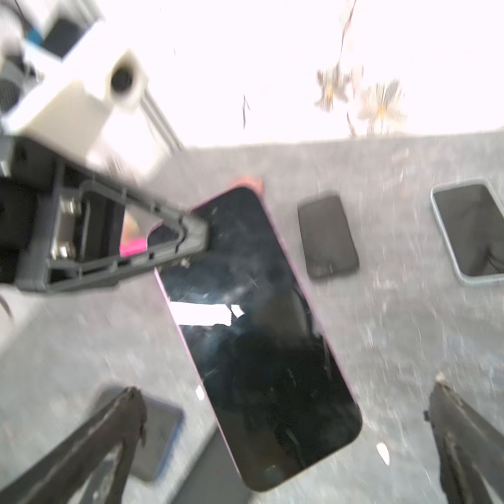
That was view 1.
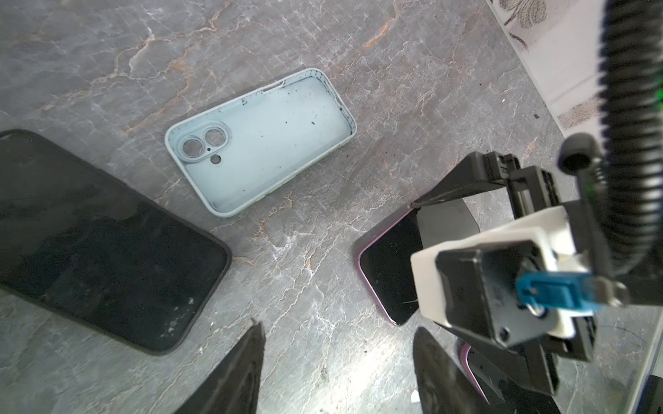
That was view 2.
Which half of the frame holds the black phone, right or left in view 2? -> left
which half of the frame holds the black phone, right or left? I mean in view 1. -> right
